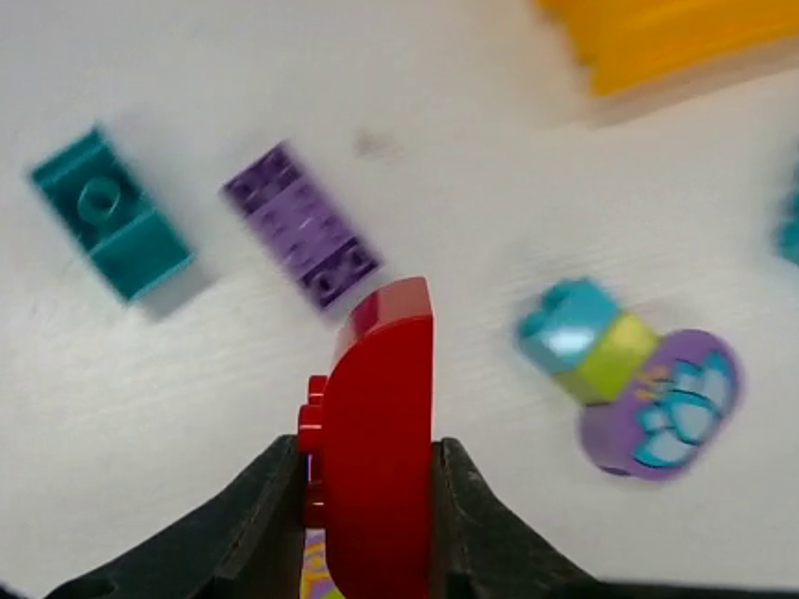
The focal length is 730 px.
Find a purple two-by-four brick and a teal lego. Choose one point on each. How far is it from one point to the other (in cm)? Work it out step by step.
Purple two-by-four brick: pixel (293, 215), depth ≈ 27.7 cm
Teal lego: pixel (91, 191), depth ≈ 25.2 cm
Difference across the image ≈ 6.8 cm
Depth difference = 27.7 − 25.2 = 2.5 cm
Total distance = √(difference across the image² + depth difference²) = √(6.8² + 2.5²) = 7.2 cm
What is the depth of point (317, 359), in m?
0.292
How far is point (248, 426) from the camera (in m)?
0.288
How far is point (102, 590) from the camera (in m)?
0.073
